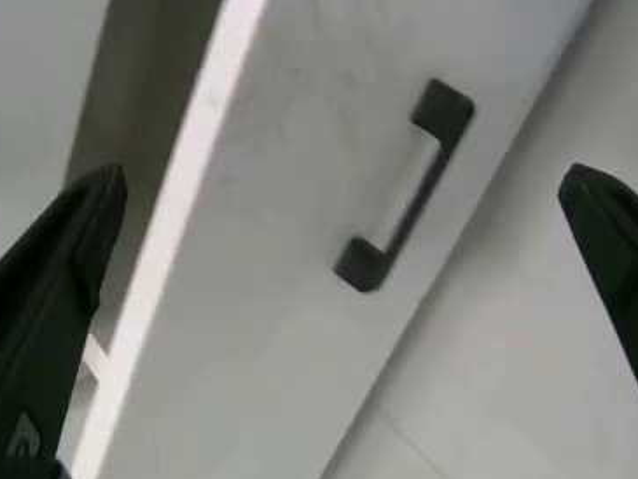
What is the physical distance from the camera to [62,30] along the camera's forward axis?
20.5 cm

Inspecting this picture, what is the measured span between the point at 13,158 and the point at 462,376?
0.616m

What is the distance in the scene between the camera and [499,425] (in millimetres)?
693

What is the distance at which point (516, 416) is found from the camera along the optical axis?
2.218 ft

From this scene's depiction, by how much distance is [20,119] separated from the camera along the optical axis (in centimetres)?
21.4

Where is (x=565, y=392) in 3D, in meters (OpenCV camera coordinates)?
(0.270, 0.168, 0.634)

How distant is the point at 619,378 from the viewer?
61.1 cm

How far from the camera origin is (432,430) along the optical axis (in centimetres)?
75.1

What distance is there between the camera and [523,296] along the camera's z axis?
65.1 centimetres

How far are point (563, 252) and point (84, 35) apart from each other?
561 mm

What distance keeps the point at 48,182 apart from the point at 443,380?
2.012ft

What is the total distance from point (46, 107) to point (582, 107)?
0.551 meters

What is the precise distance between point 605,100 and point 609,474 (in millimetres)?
398

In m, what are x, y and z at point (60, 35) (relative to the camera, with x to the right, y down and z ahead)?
(-0.095, -0.075, 0.206)

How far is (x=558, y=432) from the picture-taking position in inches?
25.85

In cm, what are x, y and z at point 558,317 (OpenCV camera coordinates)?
(26.2, 8.5, 63.1)

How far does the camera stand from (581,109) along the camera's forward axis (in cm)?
60.4

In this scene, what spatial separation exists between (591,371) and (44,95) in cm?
60.6
